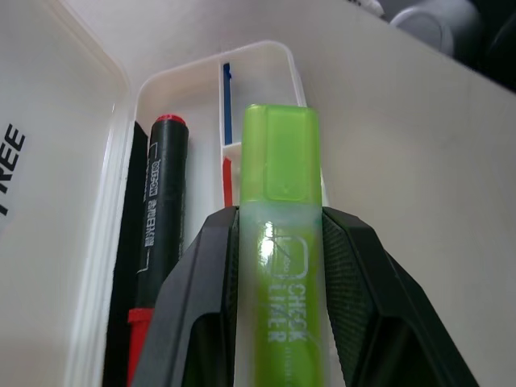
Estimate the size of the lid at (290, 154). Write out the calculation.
True size: about 2.4 cm
Edges: (242, 153), (319, 155)
Apparent size = sqrt((319 - 242)^2 + (155 - 153)^2) = 77 px
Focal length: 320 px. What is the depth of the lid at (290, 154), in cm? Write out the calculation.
Depth = focal length * true size / apparent size = 320 * 2.4 / 77 = 10.0 cm
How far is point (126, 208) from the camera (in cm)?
14.0
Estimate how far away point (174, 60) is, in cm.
21.3
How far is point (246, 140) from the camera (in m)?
0.10
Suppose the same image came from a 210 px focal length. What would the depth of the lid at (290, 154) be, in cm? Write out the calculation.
Depth = focal length * true size / apparent size = 210 * 2.4 / 77 = 6.5 cm
